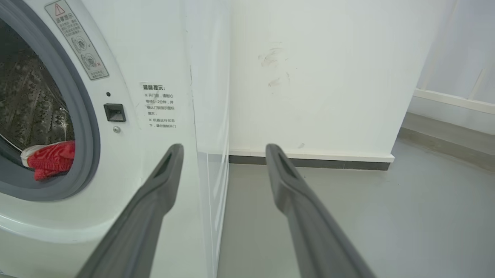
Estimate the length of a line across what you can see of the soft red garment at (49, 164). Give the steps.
True span ≈ 5.5 cm
Endpoints: (47, 145), (51, 176)
Span in the image = sqrt((51 - 47)^2 + (176 - 145)^2) = 31 px
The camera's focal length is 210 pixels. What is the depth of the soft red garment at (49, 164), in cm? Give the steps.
Distance from the camera = focal length * true span / span in the image = 210 * 5.5 / 31 = 37.3 cm
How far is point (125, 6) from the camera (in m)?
0.176
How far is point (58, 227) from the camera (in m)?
0.380
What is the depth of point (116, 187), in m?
0.311
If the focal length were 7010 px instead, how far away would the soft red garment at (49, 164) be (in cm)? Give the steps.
Distance from the camera = focal length * true span / span in the image = 7010 * 5.5 / 31 = 1243.7 cm
